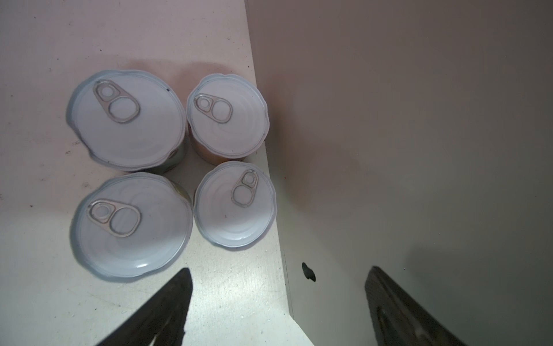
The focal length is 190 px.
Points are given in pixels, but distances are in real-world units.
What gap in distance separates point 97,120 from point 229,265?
17.6 centimetres

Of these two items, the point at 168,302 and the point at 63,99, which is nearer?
the point at 168,302

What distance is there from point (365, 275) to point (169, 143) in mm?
169

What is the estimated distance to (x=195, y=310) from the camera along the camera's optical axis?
0.205 metres

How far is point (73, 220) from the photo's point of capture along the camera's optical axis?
0.130 meters

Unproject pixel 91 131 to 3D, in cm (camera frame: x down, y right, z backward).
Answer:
(-2.6, -13.4, -13.8)

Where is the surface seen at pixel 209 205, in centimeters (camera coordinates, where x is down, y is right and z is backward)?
(2.8, -5.9, -16.4)

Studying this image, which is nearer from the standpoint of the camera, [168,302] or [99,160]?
[168,302]

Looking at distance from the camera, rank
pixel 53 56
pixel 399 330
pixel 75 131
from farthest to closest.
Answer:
pixel 53 56 → pixel 75 131 → pixel 399 330

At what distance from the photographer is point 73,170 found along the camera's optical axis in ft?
0.584

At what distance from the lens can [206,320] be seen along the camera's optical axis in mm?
208

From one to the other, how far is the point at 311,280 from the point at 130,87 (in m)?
0.219

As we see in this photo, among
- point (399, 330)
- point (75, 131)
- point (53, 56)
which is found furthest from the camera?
point (53, 56)

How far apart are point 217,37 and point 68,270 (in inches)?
10.71

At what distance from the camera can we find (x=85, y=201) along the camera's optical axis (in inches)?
5.26

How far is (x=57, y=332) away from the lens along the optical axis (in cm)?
16.4

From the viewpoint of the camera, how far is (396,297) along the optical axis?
72 millimetres

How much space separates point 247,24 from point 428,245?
297 mm

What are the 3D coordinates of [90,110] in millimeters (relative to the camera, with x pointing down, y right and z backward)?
(-40, -135, -139)

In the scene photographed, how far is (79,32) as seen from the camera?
189 millimetres

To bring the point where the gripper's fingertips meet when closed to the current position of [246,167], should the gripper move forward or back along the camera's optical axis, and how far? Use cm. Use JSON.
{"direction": "forward", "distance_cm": 8.5}

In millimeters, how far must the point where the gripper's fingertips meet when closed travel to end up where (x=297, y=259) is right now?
123

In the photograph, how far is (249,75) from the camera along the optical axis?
0.837 feet

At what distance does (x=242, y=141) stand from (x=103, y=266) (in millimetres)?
133

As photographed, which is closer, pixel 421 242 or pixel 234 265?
pixel 421 242

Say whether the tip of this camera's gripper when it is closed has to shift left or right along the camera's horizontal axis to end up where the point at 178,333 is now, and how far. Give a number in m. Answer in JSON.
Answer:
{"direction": "left", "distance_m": 0.042}

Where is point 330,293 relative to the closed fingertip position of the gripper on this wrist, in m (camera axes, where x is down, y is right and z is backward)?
(0.044, 0.044, -0.066)
